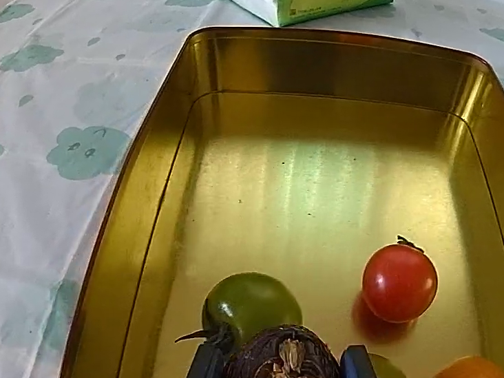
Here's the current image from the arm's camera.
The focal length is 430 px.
To slide the red tomato near (399, 282) until it touches the green tomato near (251, 308), which way, left or right, must the red tomato near (399, 282) be pushed as seen in the image?
(A) left
(B) right
(A) left
Would cropping away the left half of this picture keep the red tomato near (399, 282) in view?
(A) yes
(B) no
(A) yes
